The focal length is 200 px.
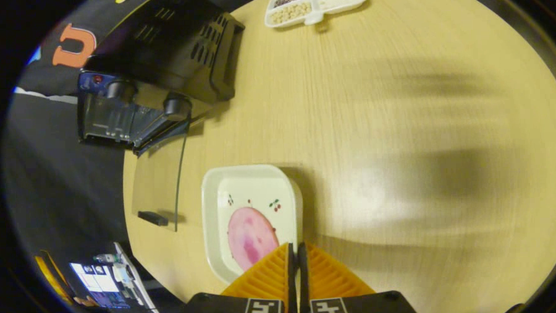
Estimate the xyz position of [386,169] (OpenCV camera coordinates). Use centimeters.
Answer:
(8.5, 1.1, 14.0)

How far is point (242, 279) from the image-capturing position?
9.0cm

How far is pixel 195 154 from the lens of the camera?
29.8 centimetres

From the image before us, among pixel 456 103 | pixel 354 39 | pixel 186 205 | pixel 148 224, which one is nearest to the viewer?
pixel 456 103

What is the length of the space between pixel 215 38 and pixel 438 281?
42.2 cm

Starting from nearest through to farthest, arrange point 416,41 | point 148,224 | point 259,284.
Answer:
point 259,284 → point 416,41 → point 148,224

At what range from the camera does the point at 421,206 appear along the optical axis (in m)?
0.118

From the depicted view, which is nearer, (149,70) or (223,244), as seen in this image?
(149,70)

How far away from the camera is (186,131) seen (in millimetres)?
269

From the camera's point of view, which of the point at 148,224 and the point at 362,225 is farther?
the point at 148,224

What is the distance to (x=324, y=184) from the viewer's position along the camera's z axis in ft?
0.556

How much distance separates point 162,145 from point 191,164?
12.1 cm

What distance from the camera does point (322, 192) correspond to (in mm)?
169

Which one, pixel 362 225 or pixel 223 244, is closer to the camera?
pixel 362 225

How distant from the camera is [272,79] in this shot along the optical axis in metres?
0.229

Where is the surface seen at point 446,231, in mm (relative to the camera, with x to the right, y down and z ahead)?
(129, 64, 100)

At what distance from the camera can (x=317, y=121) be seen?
183 mm

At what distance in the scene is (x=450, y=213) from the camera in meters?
0.102

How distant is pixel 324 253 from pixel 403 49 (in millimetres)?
220

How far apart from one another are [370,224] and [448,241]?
0.238ft

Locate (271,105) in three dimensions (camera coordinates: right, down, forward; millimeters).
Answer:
(-8, -66, 221)

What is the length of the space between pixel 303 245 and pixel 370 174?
0.083 metres

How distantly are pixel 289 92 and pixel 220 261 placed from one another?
243 millimetres
